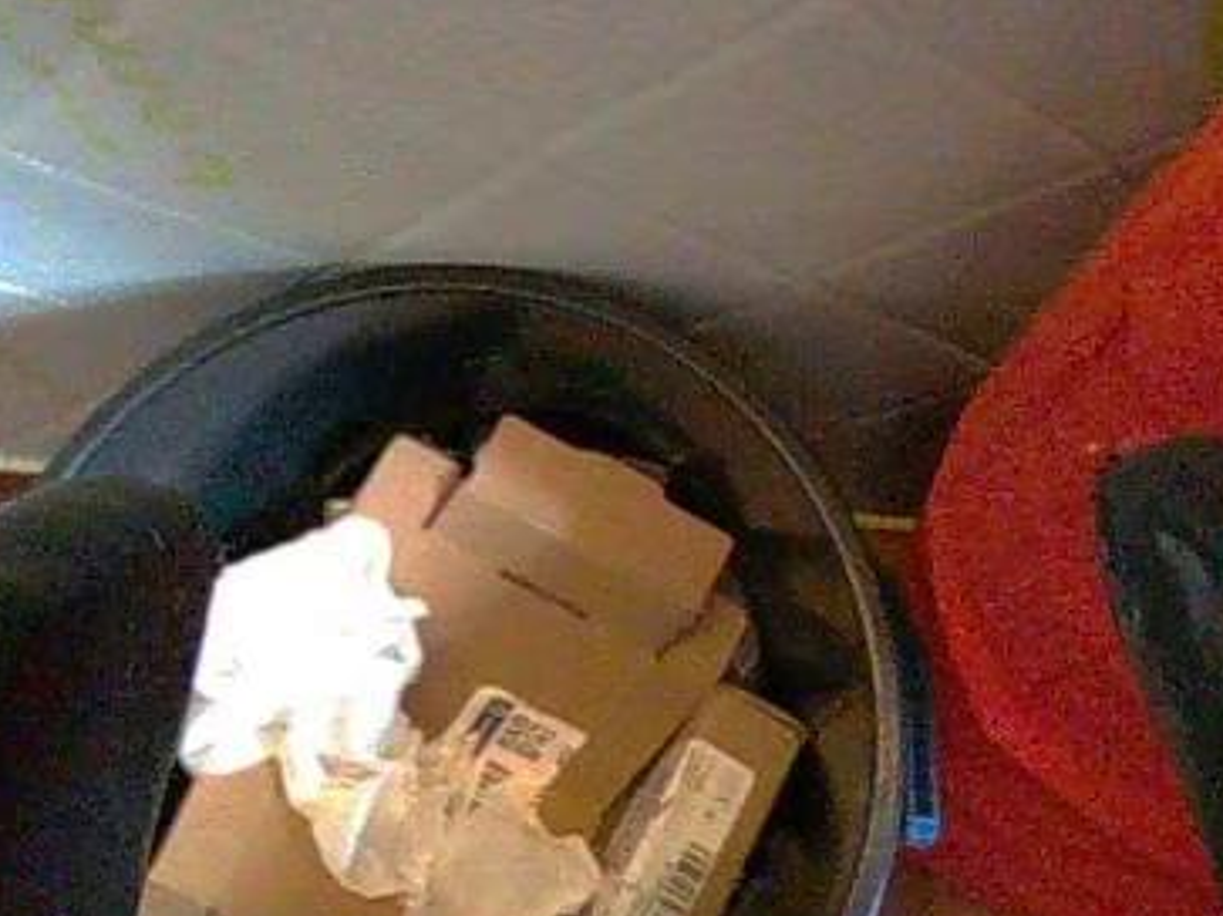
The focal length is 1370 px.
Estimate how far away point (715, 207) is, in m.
0.37
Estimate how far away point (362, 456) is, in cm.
54.5
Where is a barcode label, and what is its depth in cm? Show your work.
Pixel: (685, 863)
Opposite edges: (612, 849), (701, 890)
Size in pixels = √((701 − 612)² + (890 − 849)²) = 98 px
Real size ≈ 3.7 cm
Distance from the camera = focal length × real size ÷ size in pixels = 1370 × 3.7 ÷ 98 = 51.7 cm
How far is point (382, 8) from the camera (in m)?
0.28
